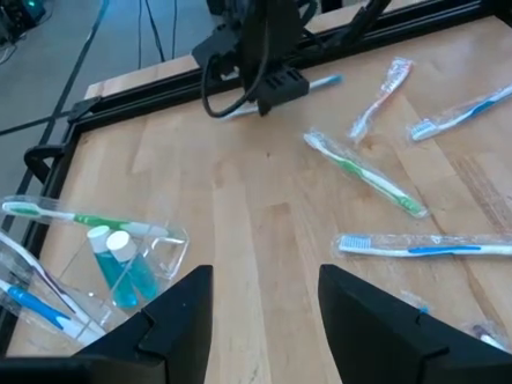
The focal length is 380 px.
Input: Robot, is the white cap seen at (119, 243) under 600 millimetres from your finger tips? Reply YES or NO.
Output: YES
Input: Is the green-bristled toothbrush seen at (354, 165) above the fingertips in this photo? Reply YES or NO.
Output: YES
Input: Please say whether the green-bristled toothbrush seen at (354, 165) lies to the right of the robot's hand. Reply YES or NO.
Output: YES
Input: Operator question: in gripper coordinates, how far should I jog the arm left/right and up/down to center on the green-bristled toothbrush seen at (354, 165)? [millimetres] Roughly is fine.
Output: right 137, down 45
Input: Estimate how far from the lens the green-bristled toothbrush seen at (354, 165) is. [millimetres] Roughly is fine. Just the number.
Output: 447
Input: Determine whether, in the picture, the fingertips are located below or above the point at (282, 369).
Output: above
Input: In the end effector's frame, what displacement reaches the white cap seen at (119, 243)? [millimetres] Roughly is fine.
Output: left 116, down 94, forward 228
